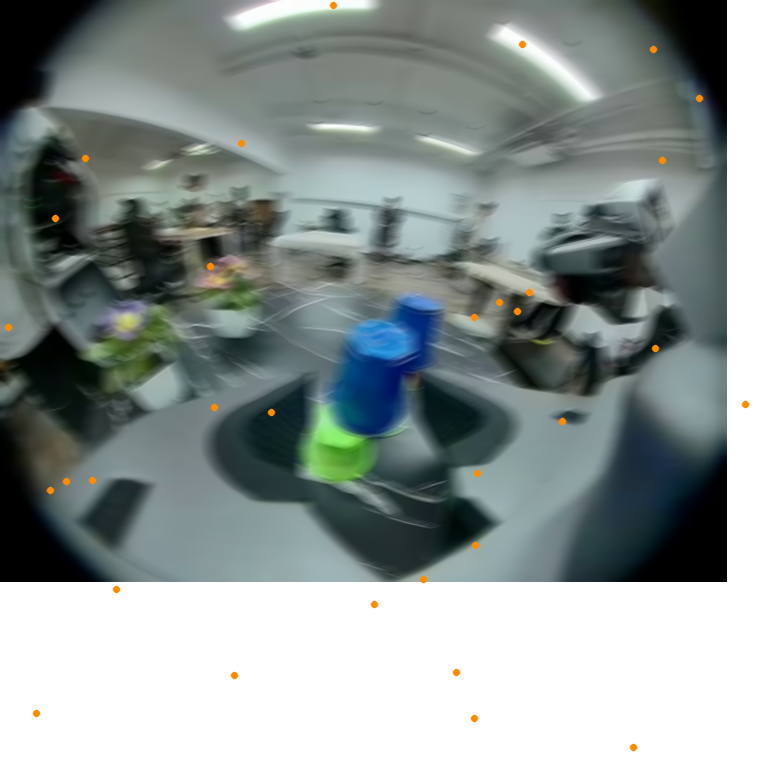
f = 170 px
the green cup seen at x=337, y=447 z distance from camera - 0.10 meters.
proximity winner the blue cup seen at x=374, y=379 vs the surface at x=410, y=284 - The blue cup seen at x=374, y=379.
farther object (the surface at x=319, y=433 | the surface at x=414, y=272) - The surface at x=414, y=272.
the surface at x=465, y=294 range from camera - 2.98 meters.
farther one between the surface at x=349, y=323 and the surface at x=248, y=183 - The surface at x=248, y=183.
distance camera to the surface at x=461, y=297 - 2.85 meters.
